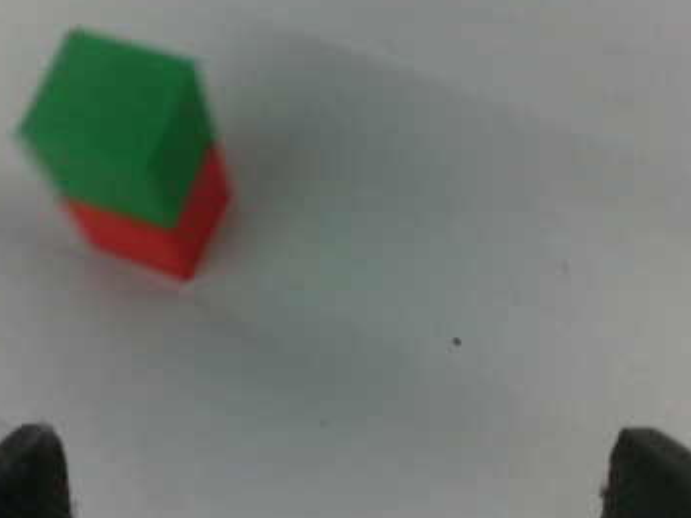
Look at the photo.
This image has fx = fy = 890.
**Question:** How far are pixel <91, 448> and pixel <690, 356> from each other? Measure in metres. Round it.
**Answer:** 0.26 metres

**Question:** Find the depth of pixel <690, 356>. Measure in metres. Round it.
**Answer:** 0.40 metres

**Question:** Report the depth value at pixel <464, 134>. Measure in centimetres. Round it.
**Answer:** 44 centimetres

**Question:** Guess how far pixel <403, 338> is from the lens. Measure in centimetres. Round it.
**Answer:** 39 centimetres

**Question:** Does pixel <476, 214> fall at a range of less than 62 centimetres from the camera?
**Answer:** Yes

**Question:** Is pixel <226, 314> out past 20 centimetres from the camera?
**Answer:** Yes

